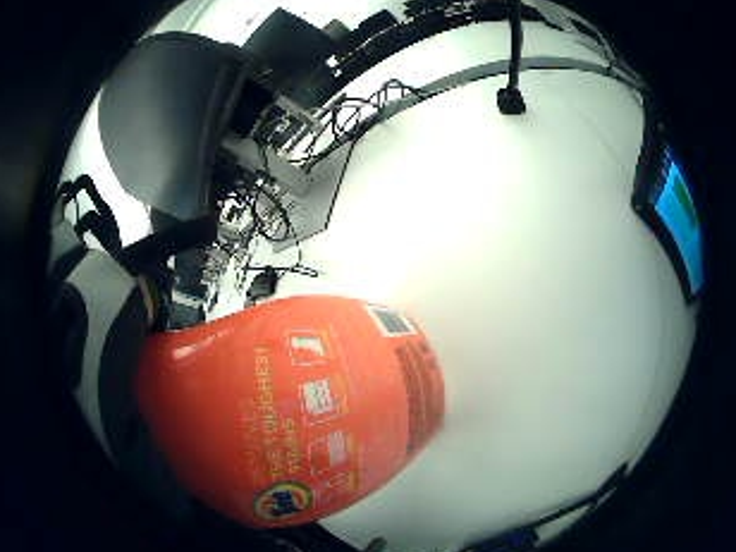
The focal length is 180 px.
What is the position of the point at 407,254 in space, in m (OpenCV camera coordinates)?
(0.038, -0.021, 0.173)

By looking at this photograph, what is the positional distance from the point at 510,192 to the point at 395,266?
12.8 centimetres

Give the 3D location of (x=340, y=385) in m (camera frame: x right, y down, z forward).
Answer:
(-0.011, 0.043, 0.064)

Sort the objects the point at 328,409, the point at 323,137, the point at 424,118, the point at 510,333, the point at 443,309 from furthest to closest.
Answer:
1. the point at 323,137
2. the point at 424,118
3. the point at 443,309
4. the point at 510,333
5. the point at 328,409

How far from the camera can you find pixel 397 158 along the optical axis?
0.229 m

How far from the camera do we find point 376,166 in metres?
0.254

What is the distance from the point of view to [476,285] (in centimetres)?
12.3

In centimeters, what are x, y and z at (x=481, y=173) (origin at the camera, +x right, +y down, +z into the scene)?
(11.1, -10.0, 14.0)

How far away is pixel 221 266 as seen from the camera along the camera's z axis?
0.793 metres

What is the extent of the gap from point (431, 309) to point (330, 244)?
0.178 metres

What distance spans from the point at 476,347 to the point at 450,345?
0.066 ft

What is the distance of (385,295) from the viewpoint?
0.176 meters

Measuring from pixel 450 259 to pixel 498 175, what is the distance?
0.315ft

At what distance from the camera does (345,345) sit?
7.8 centimetres

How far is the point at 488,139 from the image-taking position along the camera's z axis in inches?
5.52

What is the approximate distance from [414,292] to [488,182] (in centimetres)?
12.6

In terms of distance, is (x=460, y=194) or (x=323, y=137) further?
(x=323, y=137)

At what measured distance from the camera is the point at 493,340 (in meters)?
0.105

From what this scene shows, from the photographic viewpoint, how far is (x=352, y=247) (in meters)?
0.230

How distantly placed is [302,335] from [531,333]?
138mm

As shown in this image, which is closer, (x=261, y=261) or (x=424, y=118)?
(x=424, y=118)

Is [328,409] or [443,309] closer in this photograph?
[328,409]

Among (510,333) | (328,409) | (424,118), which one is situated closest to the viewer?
(328,409)
